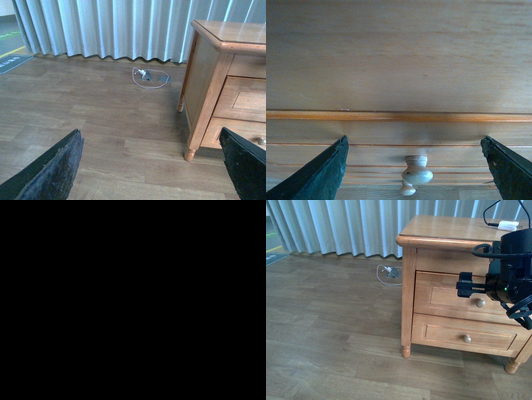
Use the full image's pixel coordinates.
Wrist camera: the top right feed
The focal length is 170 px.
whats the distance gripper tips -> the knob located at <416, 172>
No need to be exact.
0.04 metres.
